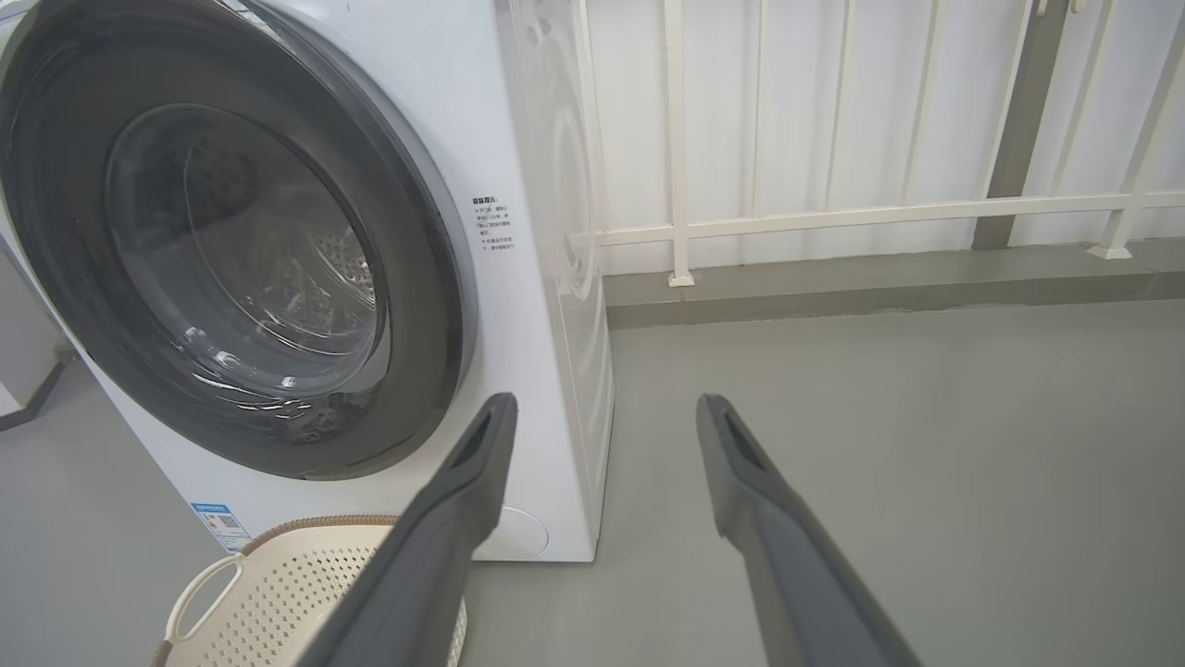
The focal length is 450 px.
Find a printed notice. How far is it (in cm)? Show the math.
Location: (495, 234)
Edge pixels: (489, 197), (498, 251)
Span in pixels = √((498 − 489)² + (251 − 197)²) = 55 px
True span ≈ 4.5 cm
Depth = focal length × true span ÷ span in pixels = 450 × 4.5 ÷ 55 = 36.8 cm
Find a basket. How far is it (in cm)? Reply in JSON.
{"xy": [298, 566], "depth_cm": 56.2}
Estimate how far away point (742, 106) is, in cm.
102.1
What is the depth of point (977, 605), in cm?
47.7
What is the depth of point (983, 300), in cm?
101.7
